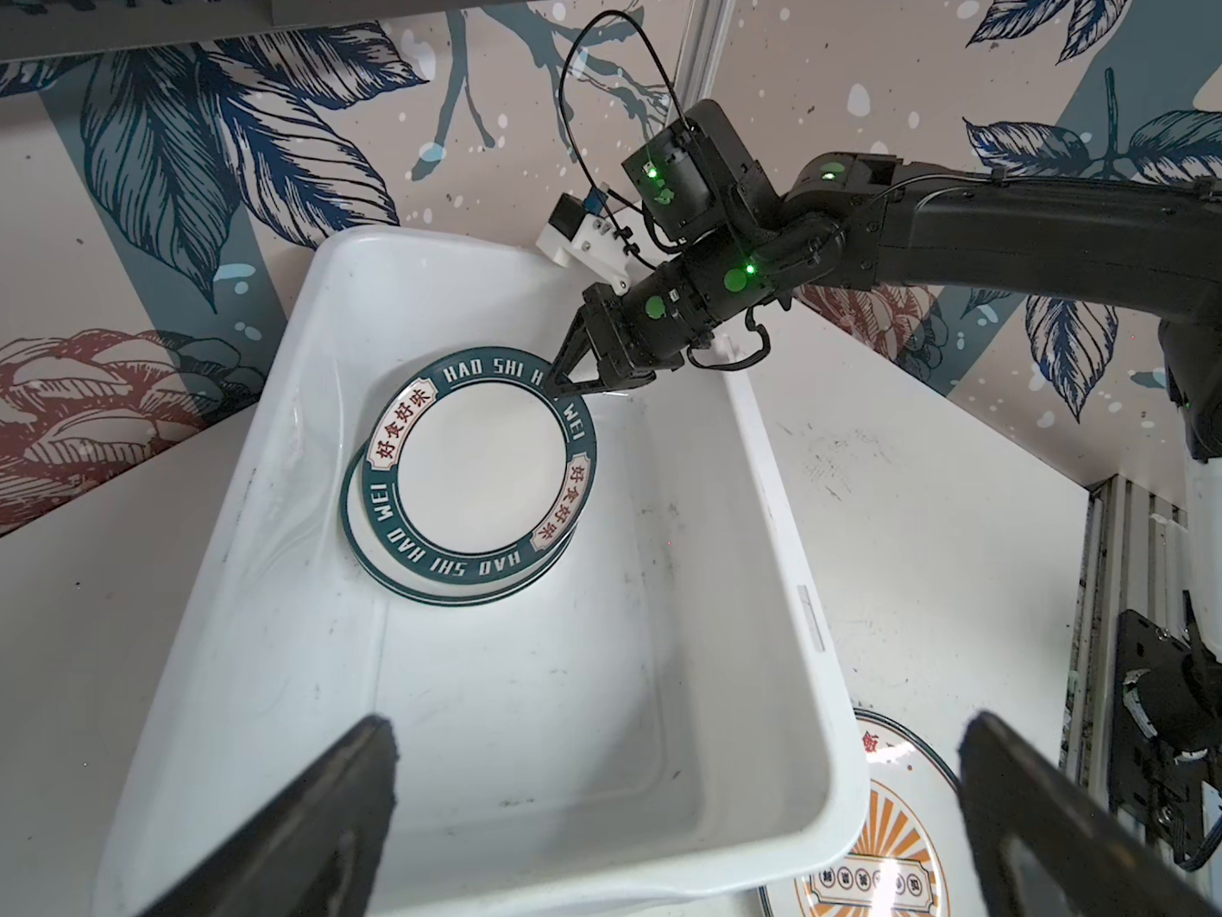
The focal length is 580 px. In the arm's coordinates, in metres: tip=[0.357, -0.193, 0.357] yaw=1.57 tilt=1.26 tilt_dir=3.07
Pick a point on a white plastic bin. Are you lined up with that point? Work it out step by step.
White plastic bin: pixel (630, 751)
Where the gripper would land if lowered vertically: (561, 911)
Error right in the picture ≈ 0.049 m
Error up in the picture ≈ 0.097 m
Picture right, in the arm's axes = (cos(yaw), sin(yaw)) = (cos(1.57), sin(1.57)) = (0.001, 1.000)
Picture up, in the arm's axes = (-sin(yaw), cos(yaw)) = (-1.000, 0.001)
Move = error right * picture right + error up * picture up = 0.049 * (0.001, 1.000) + 0.097 * (-1.000, 0.001) = (-0.097, 0.049) m
Target = tip + move = (0.357, -0.193) + (-0.097, 0.049) = (0.260, -0.144) m
Distance to move = sqrt((-0.097)^2 + 0.049^2) = 0.109 m
Lined up (within 0.02 m)? 0.109 >= 0.02, so no
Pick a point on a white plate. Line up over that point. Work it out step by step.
White plate: pixel (883, 891)
Where the gripper would land if lowered vertically: (561, 911)
Error right in the picture ≈ 0.226 m
Error up in the picture ≈ 0.029 m
Picture right, in the arm's axes = (cos(yaw), sin(yaw)) = (cos(1.57), sin(1.57)) = (0.001, 1.000)
Picture up, in the arm's axes = (-sin(yaw), cos(yaw)) = (-1.000, 0.001)
Move = error right * picture right + error up * picture up = 0.226 * (0.001, 1.000) + 0.029 * (-1.000, 0.001) = (-0.029, 0.226) m
Target = tip + move = (0.357, -0.193) + (-0.029, 0.226) = (0.328, 0.033) m
Distance to move = sqrt((-0.029)^2 + 0.226^2) = 0.228 m
Lined up before the move (within 0.02 m)? 0.228 >= 0.02, so no
